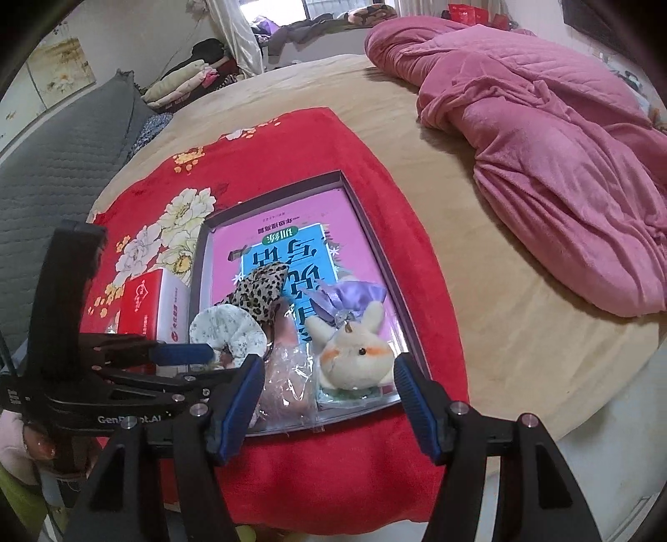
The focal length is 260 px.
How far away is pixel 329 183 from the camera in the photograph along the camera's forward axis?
346 millimetres

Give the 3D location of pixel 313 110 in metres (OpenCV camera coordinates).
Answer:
(-0.045, -0.457, 0.529)

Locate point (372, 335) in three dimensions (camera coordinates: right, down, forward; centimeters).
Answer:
(3.0, 3.3, 18.5)

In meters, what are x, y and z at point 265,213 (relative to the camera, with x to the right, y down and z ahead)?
(-0.097, -0.115, 0.357)

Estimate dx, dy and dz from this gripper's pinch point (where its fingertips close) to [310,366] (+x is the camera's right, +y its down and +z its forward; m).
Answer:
(-0.017, 0.024, 0.069)

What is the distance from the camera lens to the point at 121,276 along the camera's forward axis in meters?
0.391

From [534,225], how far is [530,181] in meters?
0.055

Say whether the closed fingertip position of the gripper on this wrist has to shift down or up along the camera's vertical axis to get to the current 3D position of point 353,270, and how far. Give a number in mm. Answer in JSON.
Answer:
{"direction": "up", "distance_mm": 59}

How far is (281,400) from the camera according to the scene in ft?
0.623

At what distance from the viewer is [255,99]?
31.13 inches

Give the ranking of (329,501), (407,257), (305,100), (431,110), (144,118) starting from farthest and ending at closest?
(144,118) → (305,100) → (431,110) → (407,257) → (329,501)

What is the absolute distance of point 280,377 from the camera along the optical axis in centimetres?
19.8

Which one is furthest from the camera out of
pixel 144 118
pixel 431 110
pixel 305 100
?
pixel 144 118

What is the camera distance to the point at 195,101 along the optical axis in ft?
3.927

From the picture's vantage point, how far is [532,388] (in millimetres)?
184

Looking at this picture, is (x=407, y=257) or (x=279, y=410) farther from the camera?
(x=407, y=257)

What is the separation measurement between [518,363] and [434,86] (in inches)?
20.32

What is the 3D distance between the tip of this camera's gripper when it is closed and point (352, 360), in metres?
0.051

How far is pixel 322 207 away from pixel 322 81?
2.718 feet

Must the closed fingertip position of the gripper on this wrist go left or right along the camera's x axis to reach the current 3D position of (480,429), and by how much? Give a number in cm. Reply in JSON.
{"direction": "right", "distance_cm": 4.6}

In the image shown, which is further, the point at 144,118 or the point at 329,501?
the point at 144,118

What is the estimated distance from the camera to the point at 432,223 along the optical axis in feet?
0.989

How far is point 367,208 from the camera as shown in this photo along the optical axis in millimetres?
323

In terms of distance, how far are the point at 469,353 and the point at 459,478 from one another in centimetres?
19.9

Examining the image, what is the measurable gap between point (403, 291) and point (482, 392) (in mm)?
129

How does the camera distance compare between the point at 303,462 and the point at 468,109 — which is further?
the point at 468,109

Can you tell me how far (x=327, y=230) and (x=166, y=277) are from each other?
0.204 meters
